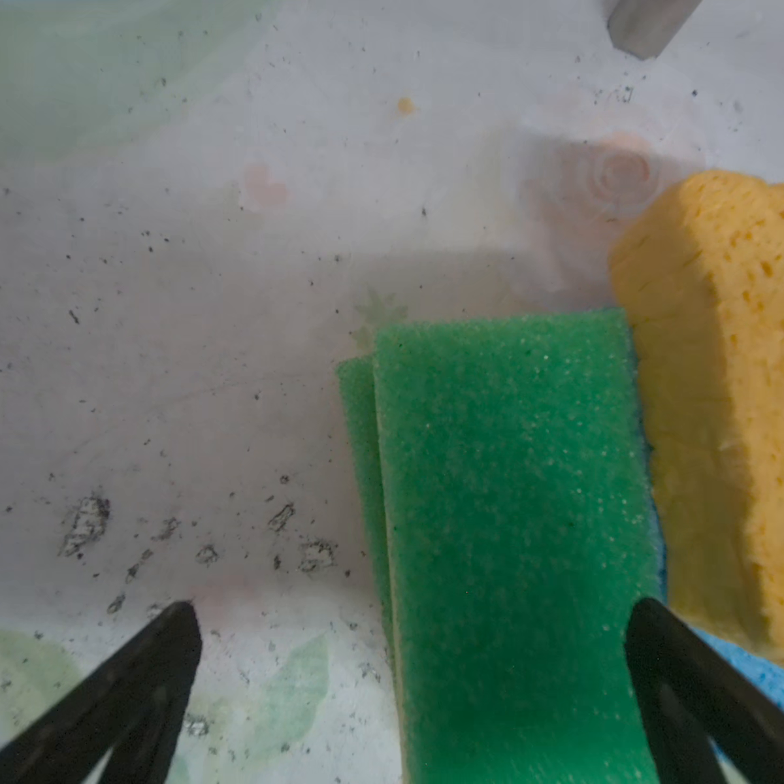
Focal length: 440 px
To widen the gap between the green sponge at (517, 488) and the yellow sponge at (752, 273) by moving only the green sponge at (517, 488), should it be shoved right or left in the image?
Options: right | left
left

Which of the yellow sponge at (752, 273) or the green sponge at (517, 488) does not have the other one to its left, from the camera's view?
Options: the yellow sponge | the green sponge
the green sponge

